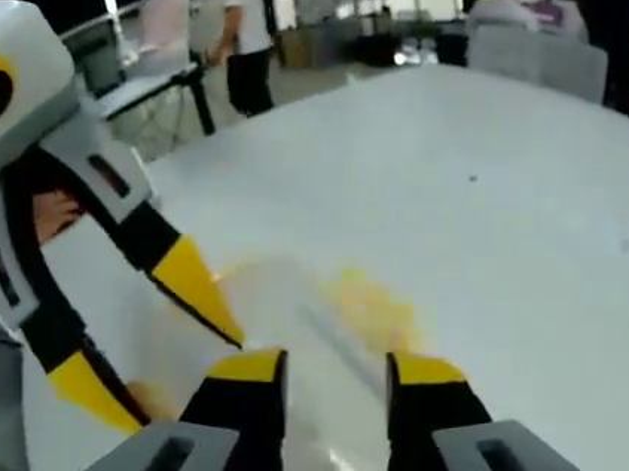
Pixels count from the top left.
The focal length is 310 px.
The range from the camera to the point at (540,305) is 19.9 cm.
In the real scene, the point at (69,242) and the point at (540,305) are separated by 61.4 cm, point to point.
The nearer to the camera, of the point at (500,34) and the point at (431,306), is the point at (431,306).
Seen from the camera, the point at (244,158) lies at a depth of 49.3 cm.
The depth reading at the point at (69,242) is 40.1 cm.
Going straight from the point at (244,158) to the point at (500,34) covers 85.4 cm.
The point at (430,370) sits 8.8 cm from the camera.
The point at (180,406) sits 19.4 cm from the camera.
